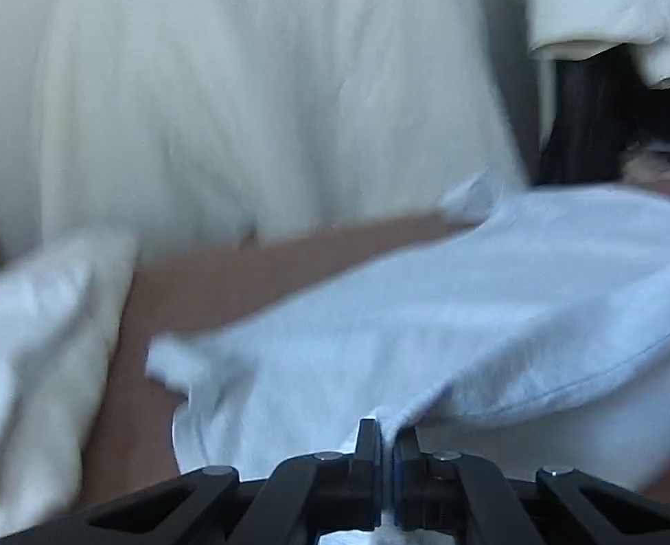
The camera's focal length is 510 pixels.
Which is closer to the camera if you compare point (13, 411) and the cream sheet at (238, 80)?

point (13, 411)

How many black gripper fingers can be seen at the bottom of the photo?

There are two black gripper fingers.

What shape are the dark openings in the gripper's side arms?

Roughly triangular

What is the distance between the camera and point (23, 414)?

About 36.7 cm.

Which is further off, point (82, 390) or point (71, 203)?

Point (71, 203) is deeper.

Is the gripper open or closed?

The gripper is closed, or very nearly so, with its tips pinching the light blue fabric.

